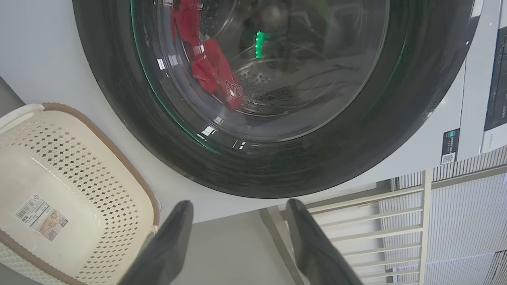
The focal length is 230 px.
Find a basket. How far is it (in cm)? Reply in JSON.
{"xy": [47, 199], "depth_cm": 43.0}
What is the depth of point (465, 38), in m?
0.247
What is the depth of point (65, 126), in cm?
40.1
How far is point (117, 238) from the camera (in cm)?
48.2
